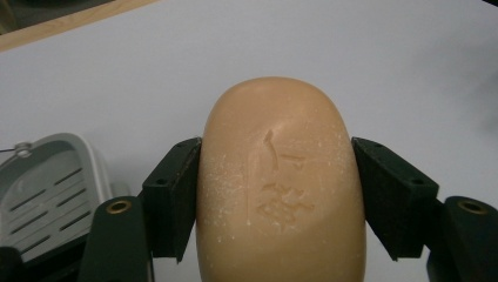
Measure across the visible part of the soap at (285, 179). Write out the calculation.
Real size: about 5.1 cm
Edge pixels: (199, 179), (358, 179)
Size in the image = 358 - 199 = 159 px
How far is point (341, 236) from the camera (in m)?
0.071
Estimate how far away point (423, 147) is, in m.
0.223
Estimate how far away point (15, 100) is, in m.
0.251
